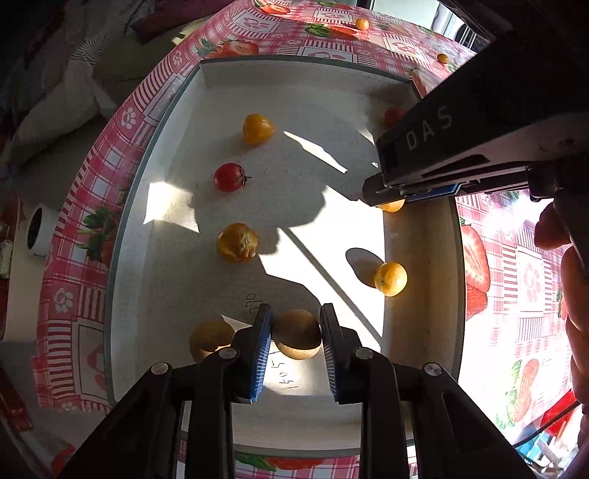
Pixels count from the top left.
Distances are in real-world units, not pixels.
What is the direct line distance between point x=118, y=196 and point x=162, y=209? 4.4cm
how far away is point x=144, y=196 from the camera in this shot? 13.1cm
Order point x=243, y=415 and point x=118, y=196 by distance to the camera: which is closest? Point x=243, y=415
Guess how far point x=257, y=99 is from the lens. 17.5cm
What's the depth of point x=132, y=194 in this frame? 11.7cm
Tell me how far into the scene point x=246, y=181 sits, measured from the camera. 15.2cm
